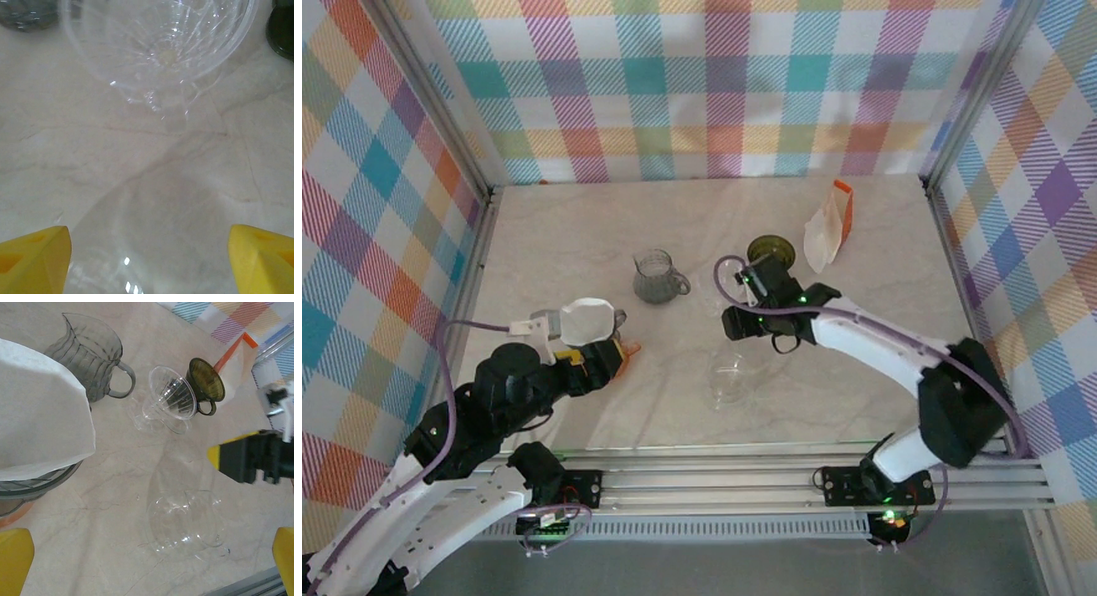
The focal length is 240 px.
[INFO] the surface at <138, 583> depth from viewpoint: 330 millimetres
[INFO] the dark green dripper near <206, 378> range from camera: 531 millimetres
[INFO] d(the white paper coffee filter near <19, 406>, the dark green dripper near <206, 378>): 437 millimetres
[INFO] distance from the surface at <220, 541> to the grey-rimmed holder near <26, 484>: 410 millimetres
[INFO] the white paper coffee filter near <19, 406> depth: 178 millimetres
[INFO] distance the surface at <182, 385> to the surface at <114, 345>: 145 millimetres
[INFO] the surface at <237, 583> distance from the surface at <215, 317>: 722 millimetres
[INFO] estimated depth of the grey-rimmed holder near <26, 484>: 142 millimetres
